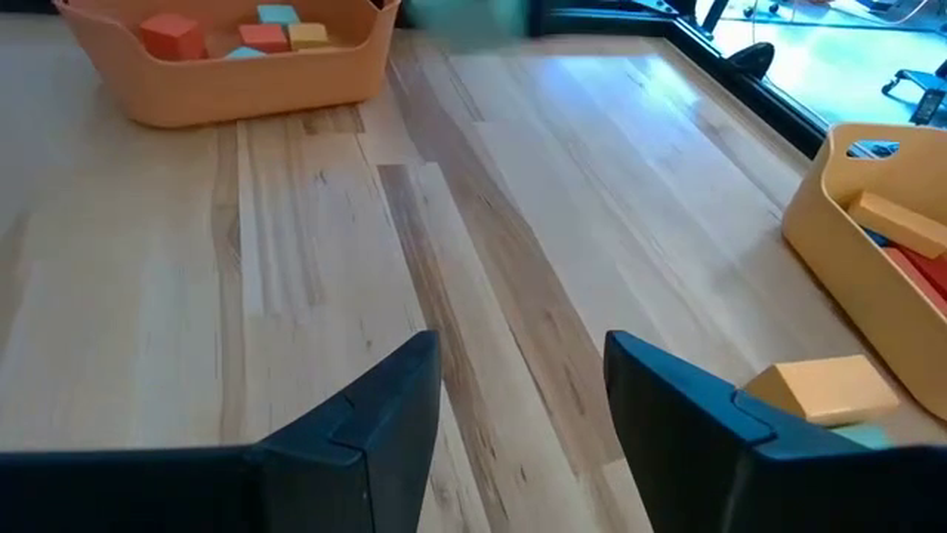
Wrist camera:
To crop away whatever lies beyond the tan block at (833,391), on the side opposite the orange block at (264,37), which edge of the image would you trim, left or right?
right
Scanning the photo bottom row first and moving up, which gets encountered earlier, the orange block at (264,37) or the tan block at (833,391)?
the tan block
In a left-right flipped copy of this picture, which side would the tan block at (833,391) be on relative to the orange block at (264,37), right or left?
left
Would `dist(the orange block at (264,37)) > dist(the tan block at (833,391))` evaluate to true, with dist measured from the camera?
yes
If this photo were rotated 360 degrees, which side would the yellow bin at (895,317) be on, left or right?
right
